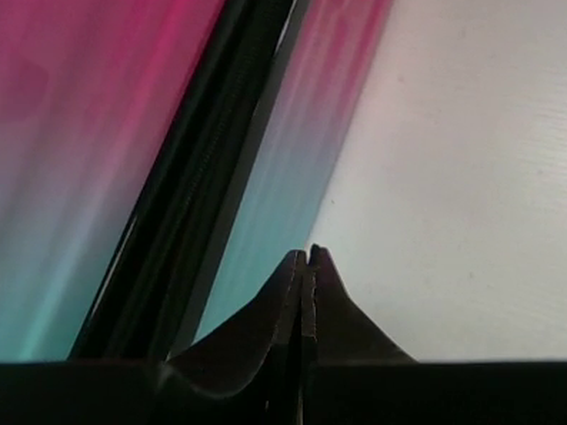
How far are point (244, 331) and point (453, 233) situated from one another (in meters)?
0.204

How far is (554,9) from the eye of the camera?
0.260 metres

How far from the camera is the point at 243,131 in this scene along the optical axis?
20.6cm

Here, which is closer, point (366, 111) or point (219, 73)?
point (219, 73)

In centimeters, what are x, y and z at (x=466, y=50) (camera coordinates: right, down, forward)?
(9.3, -8.2, 27.7)

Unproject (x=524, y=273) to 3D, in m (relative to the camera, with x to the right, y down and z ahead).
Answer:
(0.114, 0.029, 0.259)

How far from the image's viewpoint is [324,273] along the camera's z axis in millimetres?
122

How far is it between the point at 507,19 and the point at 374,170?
10.1cm

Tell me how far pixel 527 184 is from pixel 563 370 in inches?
9.85

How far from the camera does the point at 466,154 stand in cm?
27.4

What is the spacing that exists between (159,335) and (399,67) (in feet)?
0.602

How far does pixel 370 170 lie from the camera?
295 millimetres

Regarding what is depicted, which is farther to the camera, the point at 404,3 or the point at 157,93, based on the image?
the point at 404,3

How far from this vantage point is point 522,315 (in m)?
0.258

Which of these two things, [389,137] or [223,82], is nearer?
[223,82]

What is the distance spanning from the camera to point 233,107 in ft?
0.654

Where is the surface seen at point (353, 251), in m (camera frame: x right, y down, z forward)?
(0.037, 0.020, 0.296)

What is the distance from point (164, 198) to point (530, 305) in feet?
0.573

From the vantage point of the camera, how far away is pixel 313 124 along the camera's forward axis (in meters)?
0.268

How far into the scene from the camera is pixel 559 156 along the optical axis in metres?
0.255

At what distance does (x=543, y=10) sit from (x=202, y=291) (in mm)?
208
